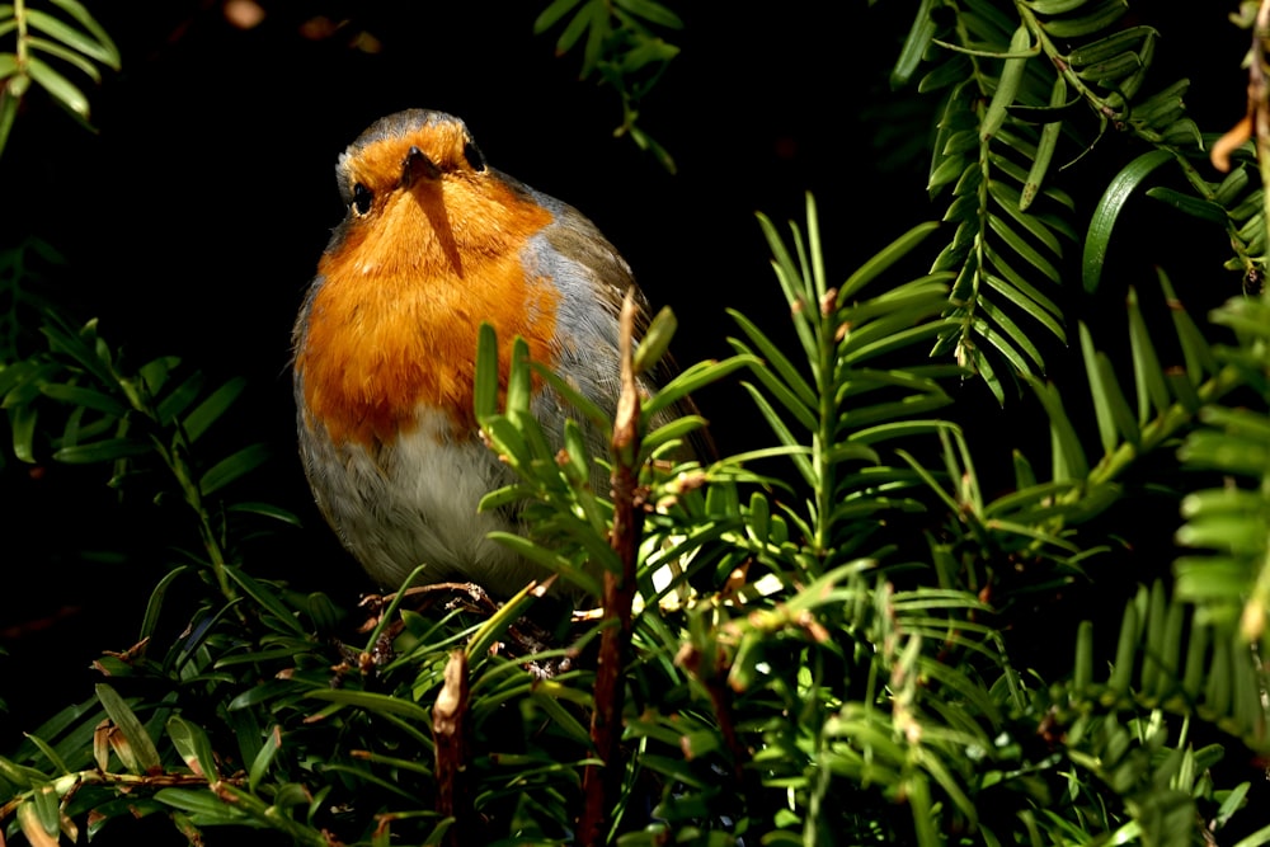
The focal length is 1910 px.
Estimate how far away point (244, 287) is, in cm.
40.8
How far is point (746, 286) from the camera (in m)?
0.42
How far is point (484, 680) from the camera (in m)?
0.23
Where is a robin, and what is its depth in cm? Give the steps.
Location: (427, 334)
Edge pixels: (396, 586), (461, 121)
Size in pixels = √((461 − 396)² + (586 − 121)²) = 470 px
True size ≈ 9.2 cm
Distance = focal length × true size ÷ size in pixels = 1910 × 9.2 ÷ 470 = 37.4 cm
